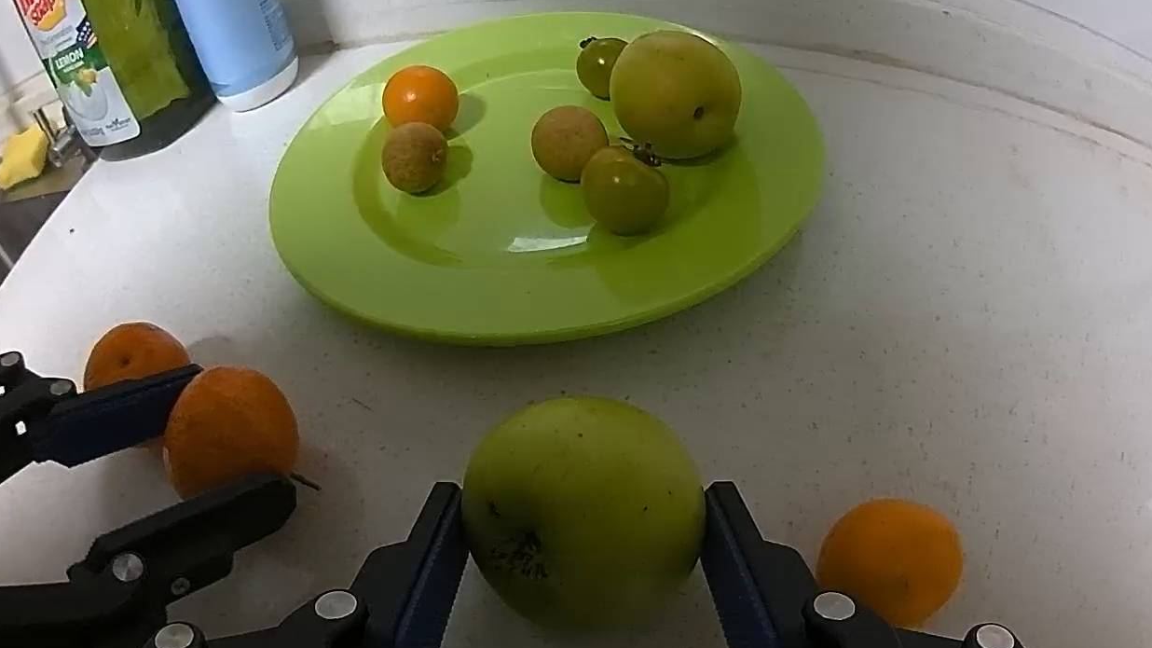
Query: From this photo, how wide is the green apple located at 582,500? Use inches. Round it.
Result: 2 inches
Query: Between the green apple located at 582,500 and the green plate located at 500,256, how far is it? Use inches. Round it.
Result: 4 inches
